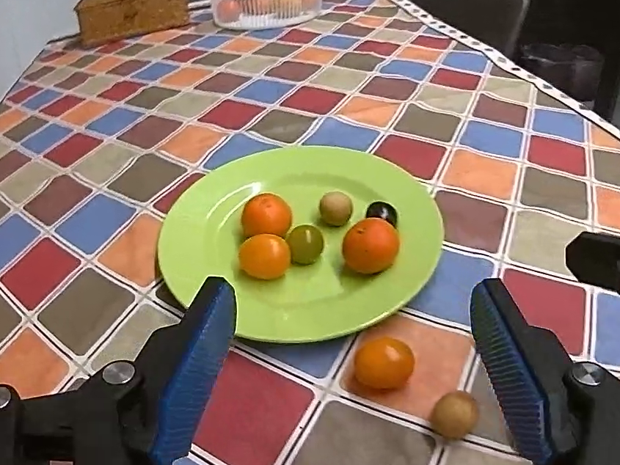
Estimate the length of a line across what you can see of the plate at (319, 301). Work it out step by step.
Physical span ≈ 21.5 cm
Edges: (158, 244), (442, 244)
Span in the image = 442 − 158 = 284 px
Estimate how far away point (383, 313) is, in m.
0.272
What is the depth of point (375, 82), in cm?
61.9
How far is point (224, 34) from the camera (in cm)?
83.8
